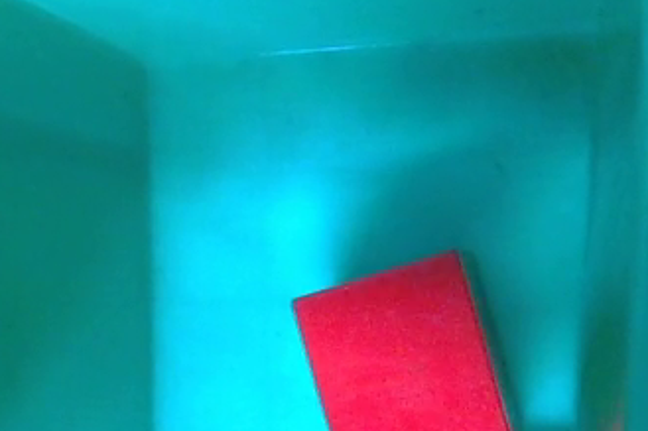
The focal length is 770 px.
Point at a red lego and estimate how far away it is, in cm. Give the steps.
Location: (396, 339)
Edge pixels: (325, 414), (491, 364)
Apparent size = √((491 - 325)² + (414 - 364)²) = 173 px
Real size ≈ 3.1 cm
Distance from the camera = focal length · real size / apparent size = 770 · 3.1 / 173 = 13.8 cm
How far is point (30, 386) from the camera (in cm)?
14.2
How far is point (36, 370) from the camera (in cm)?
14.3
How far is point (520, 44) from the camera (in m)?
0.154
